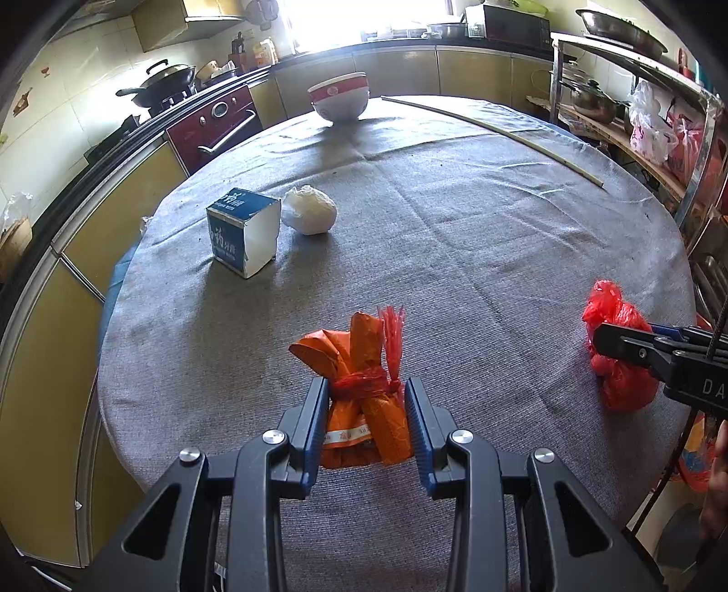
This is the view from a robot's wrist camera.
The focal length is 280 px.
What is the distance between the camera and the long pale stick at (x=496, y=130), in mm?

Estimated at 365mm.

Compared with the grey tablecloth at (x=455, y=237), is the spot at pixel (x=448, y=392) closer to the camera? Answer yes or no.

Yes.

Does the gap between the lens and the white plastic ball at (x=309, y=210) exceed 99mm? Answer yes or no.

Yes.

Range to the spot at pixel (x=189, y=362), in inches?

About 8.0in.

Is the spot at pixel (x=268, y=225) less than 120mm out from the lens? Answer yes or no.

No.

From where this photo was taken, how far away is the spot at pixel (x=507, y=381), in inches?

Roughly 6.1in from the viewpoint.

